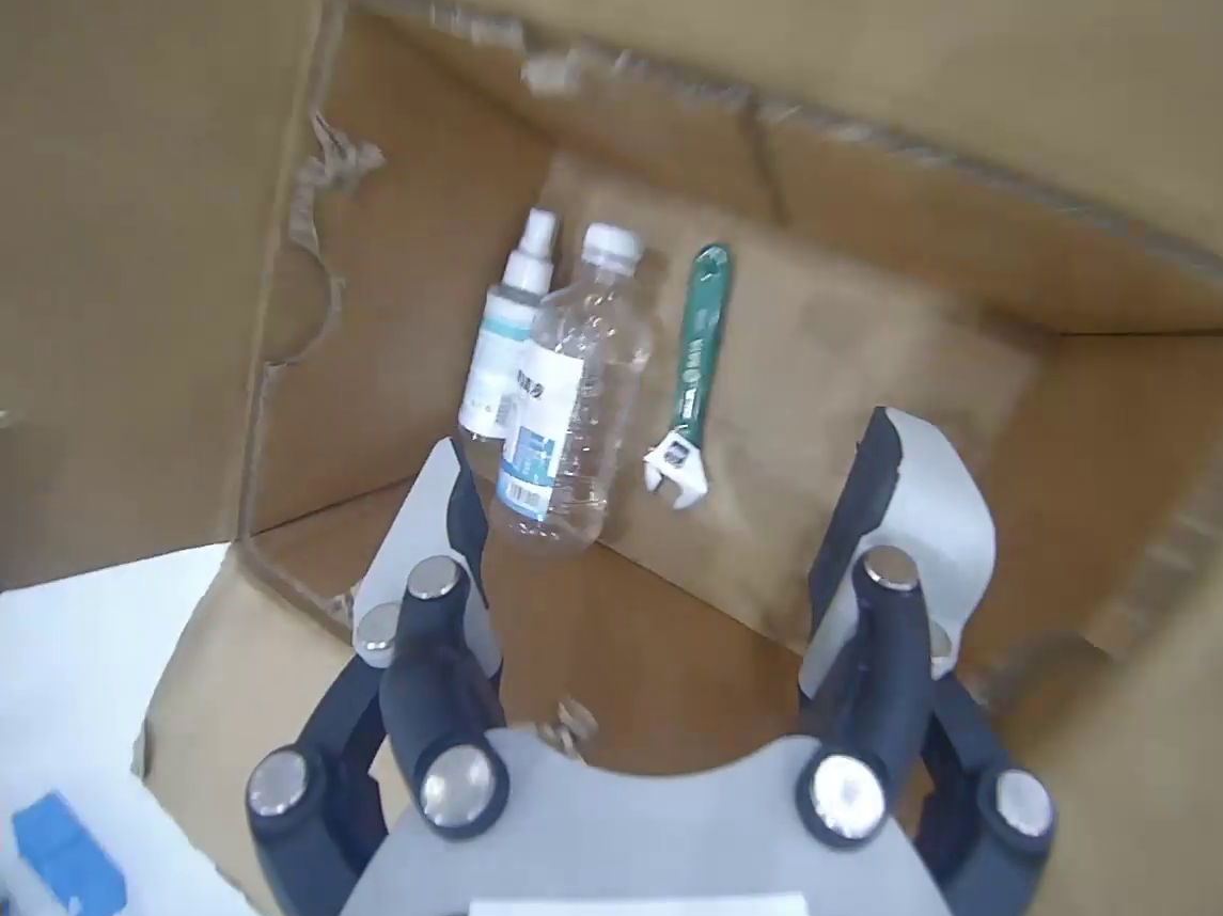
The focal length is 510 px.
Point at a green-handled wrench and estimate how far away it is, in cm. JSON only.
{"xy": [676, 460], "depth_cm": 30.6}
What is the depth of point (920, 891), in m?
0.050
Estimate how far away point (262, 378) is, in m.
0.203
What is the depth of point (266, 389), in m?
0.206
